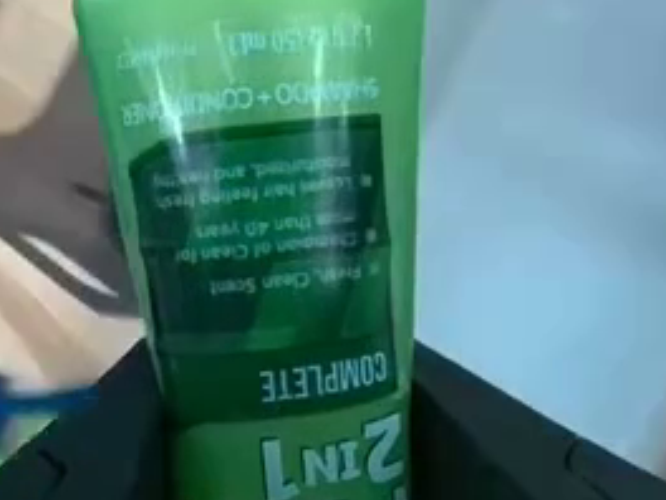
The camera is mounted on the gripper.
depth reading for the spot at pixel x=483, y=238 = 30.8 cm
the spot at pixel x=599, y=420 vs the spot at pixel x=210, y=188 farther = the spot at pixel x=599, y=420
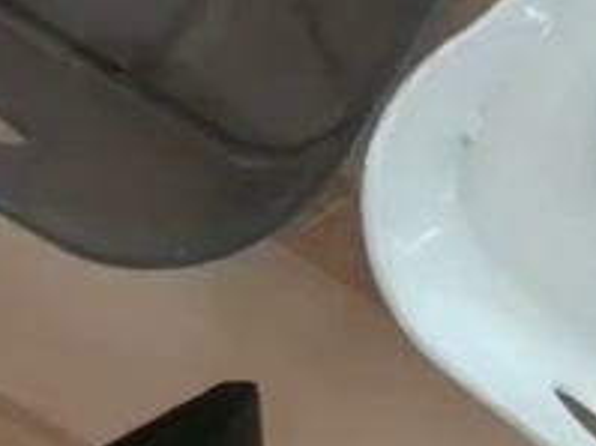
depth reading for the spot at pixel x=151, y=124 = 20.1 cm
the spot at pixel x=312, y=279 vs the spot at pixel x=244, y=390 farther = the spot at pixel x=312, y=279
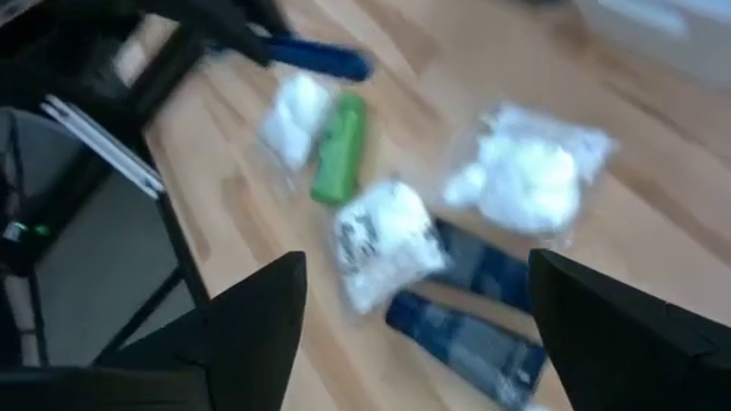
depth reading for the spot at pixel x=264, y=325 = 8.2 cm
the spot at pixel x=282, y=97 vs the spot at pixel x=15, y=21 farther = the spot at pixel x=282, y=97
